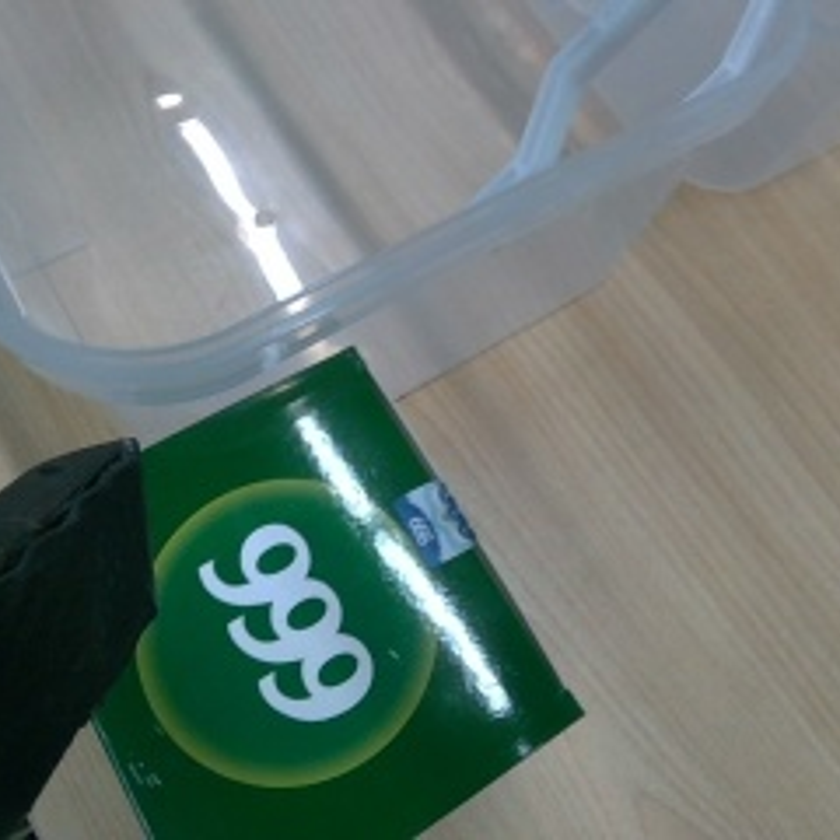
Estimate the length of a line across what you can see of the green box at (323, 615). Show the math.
Real size ≈ 7.4 cm
Edge pixels: (106, 748), (468, 528)
Size in the image = √((468 − 106)² + (748 − 528)²) = 424 px
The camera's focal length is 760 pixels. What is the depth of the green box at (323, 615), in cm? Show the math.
Distance = focal length × real size / size in the image = 760 × 7.4 / 424 = 13.3 cm
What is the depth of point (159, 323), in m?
0.24
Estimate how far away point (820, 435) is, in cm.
25.4
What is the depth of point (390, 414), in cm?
15.4
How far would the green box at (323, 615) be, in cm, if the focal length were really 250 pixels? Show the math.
Distance = focal length × real size / size in the image = 250 × 7.4 / 424 = 4.4 cm
